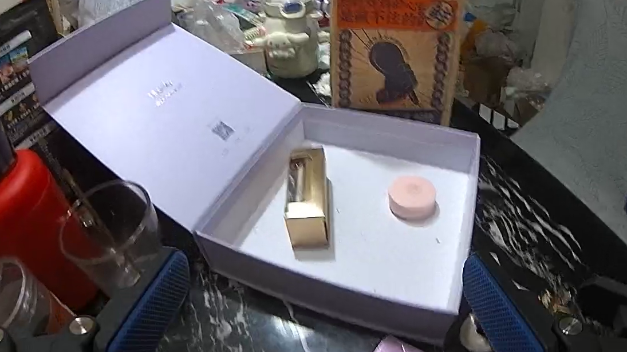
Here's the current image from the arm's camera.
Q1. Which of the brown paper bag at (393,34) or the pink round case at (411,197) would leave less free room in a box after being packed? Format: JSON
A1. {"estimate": "the brown paper bag"}

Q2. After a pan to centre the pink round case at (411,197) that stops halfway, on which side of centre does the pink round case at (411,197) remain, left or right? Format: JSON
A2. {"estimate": "right"}

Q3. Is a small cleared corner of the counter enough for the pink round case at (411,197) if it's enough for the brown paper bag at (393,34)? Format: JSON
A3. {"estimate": "yes"}

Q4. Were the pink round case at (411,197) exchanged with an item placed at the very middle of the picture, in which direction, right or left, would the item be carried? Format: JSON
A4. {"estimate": "right"}

